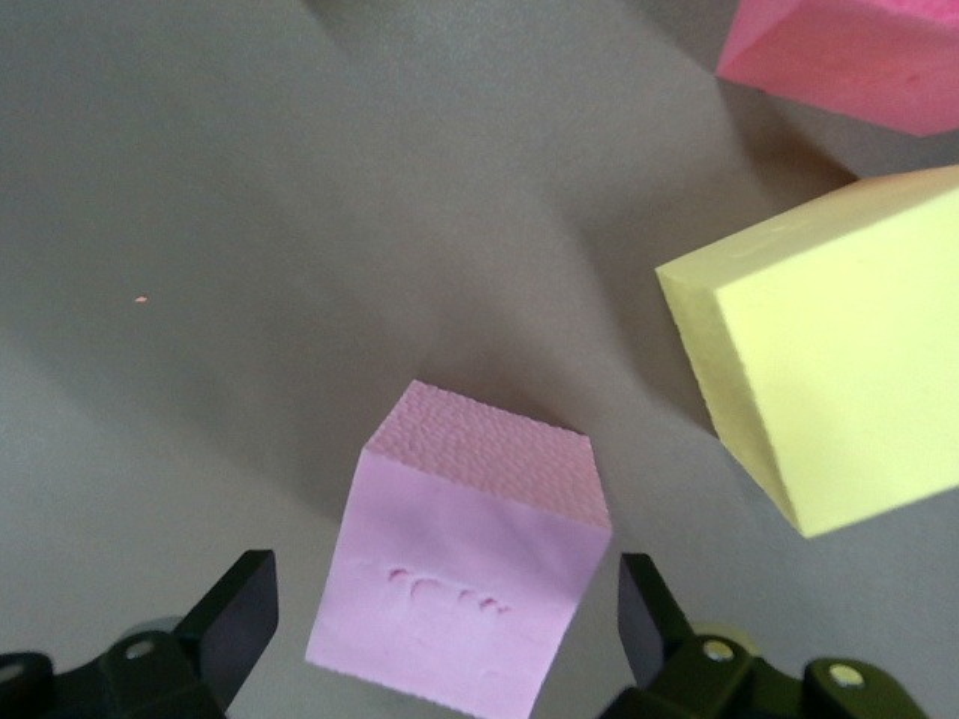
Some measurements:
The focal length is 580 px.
### Looking through the camera, which side of the yellow block at (817, 315) does the pale pink block at (471, 545) not sit on, right or left?
right

### If the pale pink block at (471, 545) and the yellow block at (817, 315) got mixed up and traded places, where would the pale pink block at (471, 545) sit relative to the yellow block at (817, 315) afterward, left or right?
right

